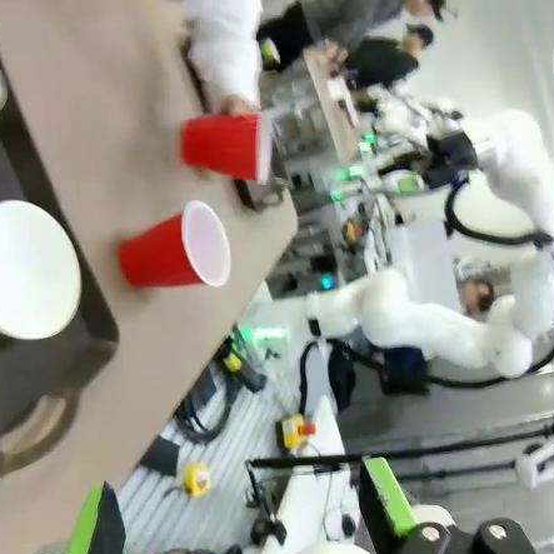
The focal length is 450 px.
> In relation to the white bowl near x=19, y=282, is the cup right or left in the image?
right
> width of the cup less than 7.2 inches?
yes
